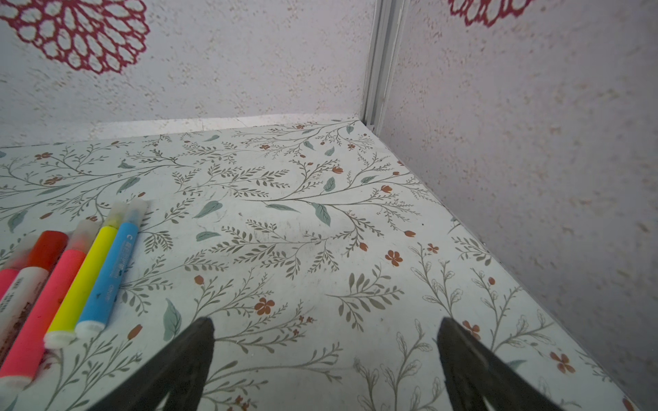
how much to nudge the hand left or right for the blue pen seen at 107,274
In inches, please.

Left 6.9in

Depth estimate for the blue pen seen at 107,274, please. In inches, please.

7.3in

